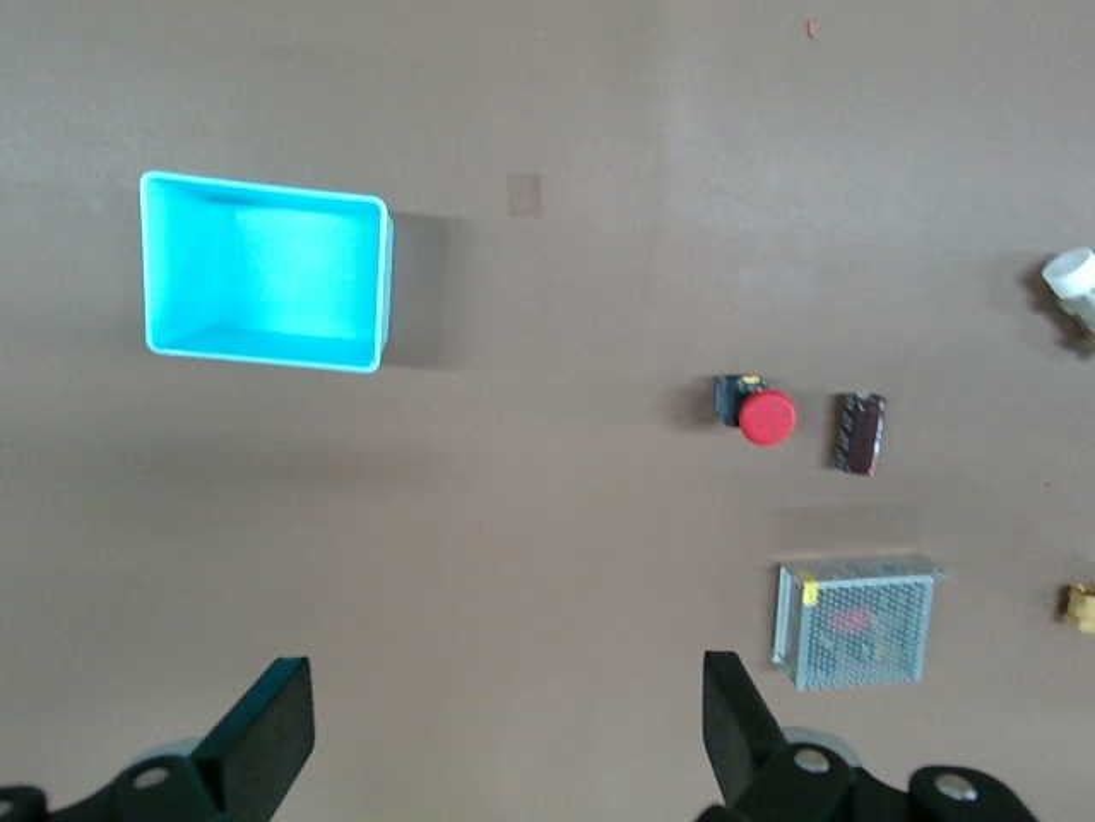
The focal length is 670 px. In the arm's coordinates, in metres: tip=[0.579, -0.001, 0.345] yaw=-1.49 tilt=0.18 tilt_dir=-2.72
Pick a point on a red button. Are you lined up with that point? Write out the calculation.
Red button: at (765, 418)
Where the gripper would land: (510, 383)
Error right in the image ≈ 0.170 m
Error up in the image ≈ -0.014 m
Image right, in the arm's axes = (cos(yaw), sin(yaw)) = (cos(-1.49), sin(-1.49)) = (0.081, -0.997)
Image up, in the arm's axes = (-sin(yaw), cos(yaw)) = (0.997, 0.081)
Move = error right × image right + error up × image up = 0.170 × (0.081, -0.997) + (-0.014) × (0.997, 0.081) = (0.000, -0.171) m
Goal = tip + move = (0.579, -0.001) + (0.000, -0.171) = (0.579, -0.172) m
Length of the move = √(0.000² + (-0.171)²) = 0.171 m
Lined up (within 0.02 m)? 0.171 ≥ 0.02, so no
